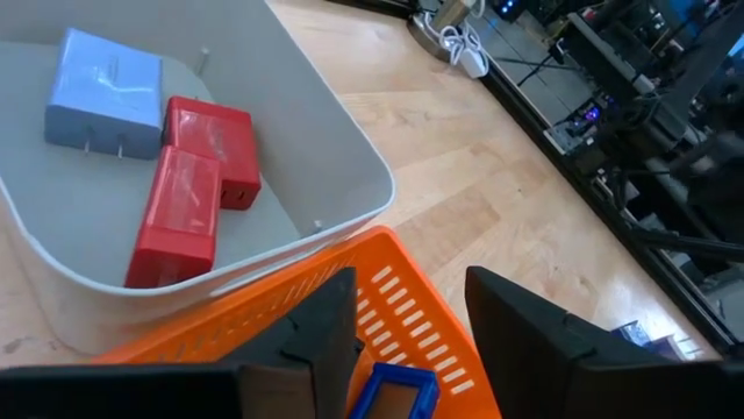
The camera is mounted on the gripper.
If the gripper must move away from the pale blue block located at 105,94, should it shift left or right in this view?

right

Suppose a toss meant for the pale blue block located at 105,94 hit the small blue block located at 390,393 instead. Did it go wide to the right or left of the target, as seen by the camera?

right

